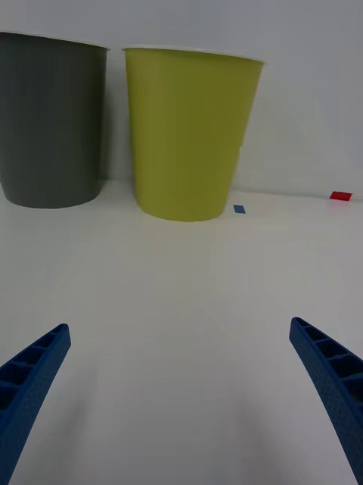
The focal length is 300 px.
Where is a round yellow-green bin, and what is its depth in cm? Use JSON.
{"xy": [188, 126], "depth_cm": 39.2}
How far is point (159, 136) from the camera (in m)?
0.407
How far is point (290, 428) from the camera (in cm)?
19.9
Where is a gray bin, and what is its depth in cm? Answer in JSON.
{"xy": [51, 107], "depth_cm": 39.1}
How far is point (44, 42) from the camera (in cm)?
34.5
